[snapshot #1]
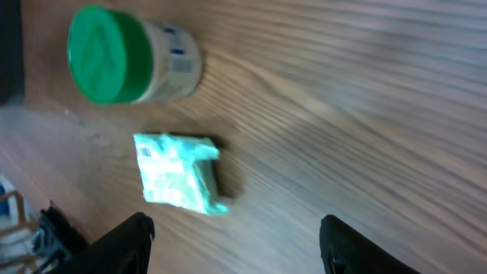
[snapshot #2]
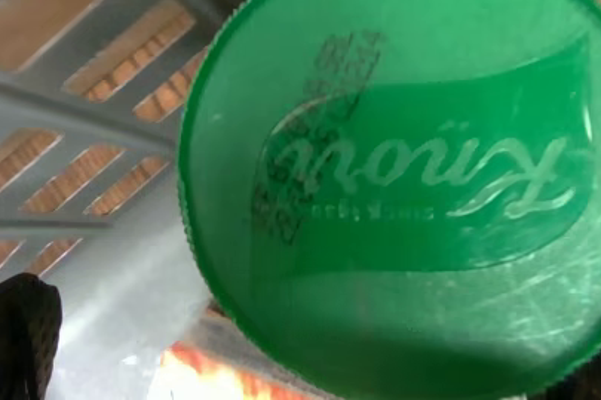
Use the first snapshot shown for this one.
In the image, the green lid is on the left.
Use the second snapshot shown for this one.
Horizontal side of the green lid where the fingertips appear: left
